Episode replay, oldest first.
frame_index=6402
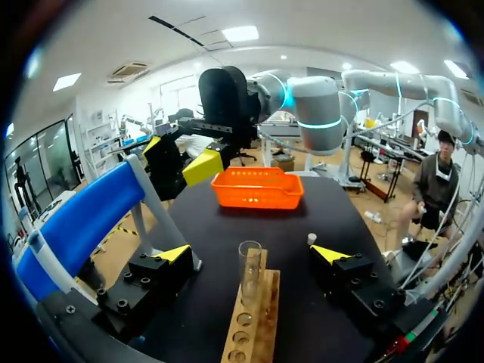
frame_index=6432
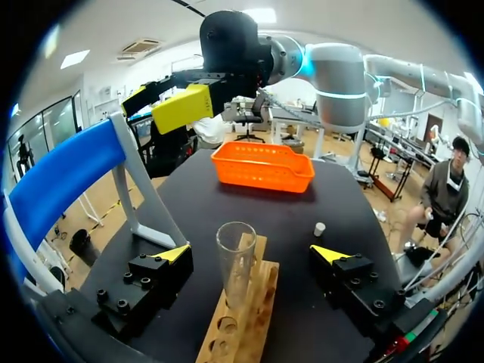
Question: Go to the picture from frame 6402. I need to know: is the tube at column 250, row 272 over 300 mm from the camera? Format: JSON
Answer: {"value": false}

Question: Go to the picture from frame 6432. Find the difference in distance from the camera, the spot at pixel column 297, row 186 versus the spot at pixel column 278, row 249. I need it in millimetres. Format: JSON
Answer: {"value_mm": 134}

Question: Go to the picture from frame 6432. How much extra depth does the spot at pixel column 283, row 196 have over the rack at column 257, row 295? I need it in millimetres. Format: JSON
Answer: {"value_mm": 235}

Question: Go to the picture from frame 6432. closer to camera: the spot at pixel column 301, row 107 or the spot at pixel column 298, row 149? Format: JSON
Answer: {"value": "spot at pixel column 298, row 149"}

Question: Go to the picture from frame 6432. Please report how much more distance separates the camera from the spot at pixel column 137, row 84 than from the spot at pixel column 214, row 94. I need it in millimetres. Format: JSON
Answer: {"value_mm": 3221}

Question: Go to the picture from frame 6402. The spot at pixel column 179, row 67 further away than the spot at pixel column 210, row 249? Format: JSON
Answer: {"value": true}

